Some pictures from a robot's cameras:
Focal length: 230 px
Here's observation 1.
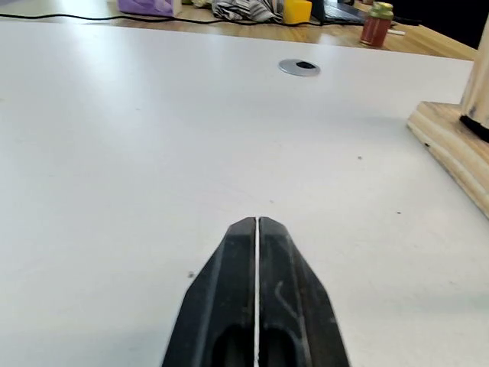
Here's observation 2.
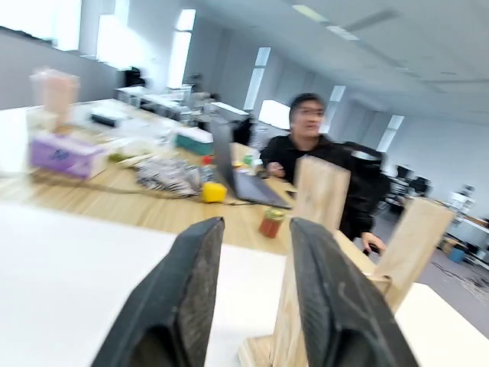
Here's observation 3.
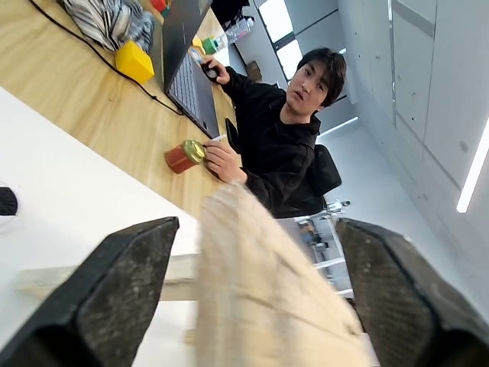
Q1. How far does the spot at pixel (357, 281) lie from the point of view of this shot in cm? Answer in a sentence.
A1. The camera's distance to the spot at pixel (357, 281) comes out to 7.7 centimetres.

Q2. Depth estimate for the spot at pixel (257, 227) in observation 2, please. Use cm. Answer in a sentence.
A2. The spot at pixel (257, 227) in observation 2 lies at roughly 61.6 centimetres from the camera.

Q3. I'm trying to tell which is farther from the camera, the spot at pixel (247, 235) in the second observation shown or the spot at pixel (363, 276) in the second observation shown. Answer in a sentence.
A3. Between the spot at pixel (247, 235) in the second observation shown and the spot at pixel (363, 276) in the second observation shown, the one lying at greater depth is the spot at pixel (247, 235) in the second observation shown.

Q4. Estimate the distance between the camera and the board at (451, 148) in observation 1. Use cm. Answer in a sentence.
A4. The board at (451, 148) in observation 1 appears at a camera distance of 19.7 centimetres.

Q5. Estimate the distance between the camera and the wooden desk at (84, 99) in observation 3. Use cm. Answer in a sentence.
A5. Looking through the camera, the wooden desk at (84, 99) in observation 3 is about 34.7 centimetres away.

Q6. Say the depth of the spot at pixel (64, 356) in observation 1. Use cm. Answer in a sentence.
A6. The spot at pixel (64, 356) in observation 1 lies at roughly 9.3 centimetres from the camera.

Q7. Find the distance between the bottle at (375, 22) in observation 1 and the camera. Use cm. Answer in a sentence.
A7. The camera's distance to the bottle at (375, 22) in observation 1 comes out to 47.4 centimetres.

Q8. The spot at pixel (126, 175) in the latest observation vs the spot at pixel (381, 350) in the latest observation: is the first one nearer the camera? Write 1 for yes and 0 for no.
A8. 0

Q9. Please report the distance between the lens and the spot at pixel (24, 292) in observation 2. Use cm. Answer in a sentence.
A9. Measured from the camera, the spot at pixel (24, 292) in observation 2 is 24.8 centimetres away.

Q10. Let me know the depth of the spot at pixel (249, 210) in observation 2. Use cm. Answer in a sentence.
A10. The spot at pixel (249, 210) in observation 2 lies at roughly 70.0 centimetres from the camera.

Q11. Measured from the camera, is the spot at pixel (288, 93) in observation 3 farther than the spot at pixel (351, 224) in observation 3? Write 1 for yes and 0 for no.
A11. 1

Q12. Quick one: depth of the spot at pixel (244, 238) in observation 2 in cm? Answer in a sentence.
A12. Seen from the camera, the spot at pixel (244, 238) in observation 2 lies at a depth of 54.3 centimetres.

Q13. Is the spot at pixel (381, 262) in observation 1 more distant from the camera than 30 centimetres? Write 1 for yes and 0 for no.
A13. 0

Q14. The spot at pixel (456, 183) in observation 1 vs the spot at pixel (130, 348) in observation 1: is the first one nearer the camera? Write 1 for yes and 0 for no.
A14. 0

